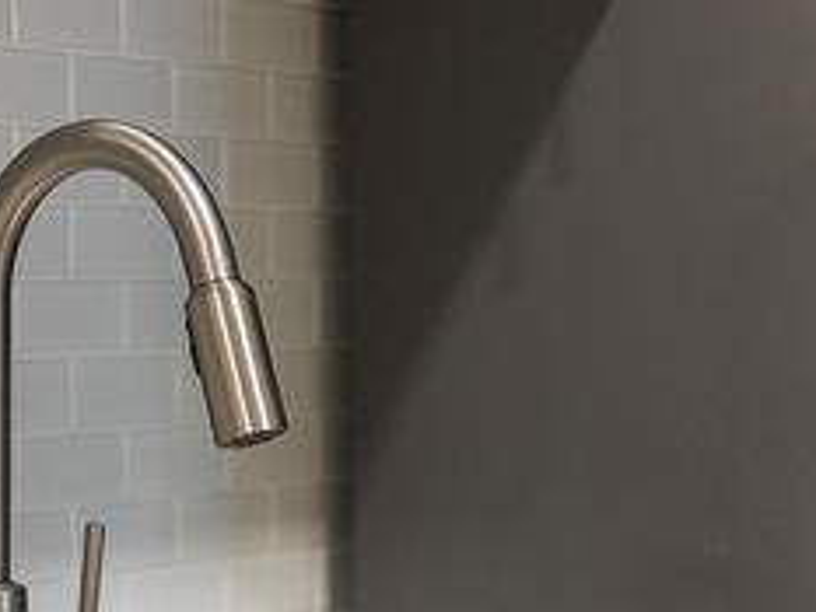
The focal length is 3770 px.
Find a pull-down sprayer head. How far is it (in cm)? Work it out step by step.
Position in the image: (236, 365)
Edges: (215, 281), (253, 442)
Size in pixels = √((253 - 215)² + (442 - 281)²) = 165 px
True size ≈ 8.0 cm
Distance from the camera = focal length · true size / size in pixels = 3770 · 8.0 / 165 = 182.8 cm
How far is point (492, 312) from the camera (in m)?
2.174
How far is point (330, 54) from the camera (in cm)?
225.8
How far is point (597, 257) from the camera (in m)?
2.115
